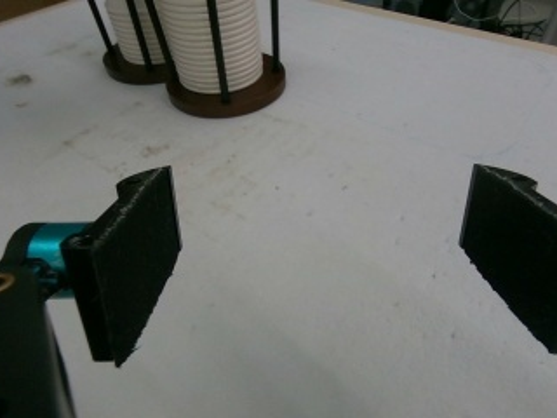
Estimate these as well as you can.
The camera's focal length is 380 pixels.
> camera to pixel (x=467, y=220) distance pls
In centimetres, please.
10.7 cm.
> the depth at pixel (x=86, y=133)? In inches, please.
12.3 in.
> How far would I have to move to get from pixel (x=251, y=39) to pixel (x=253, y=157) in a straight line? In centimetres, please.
10.6 cm.
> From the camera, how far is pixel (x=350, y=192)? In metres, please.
0.245 m.
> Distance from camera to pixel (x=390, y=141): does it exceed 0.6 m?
No.
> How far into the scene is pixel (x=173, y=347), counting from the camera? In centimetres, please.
18.1 cm.
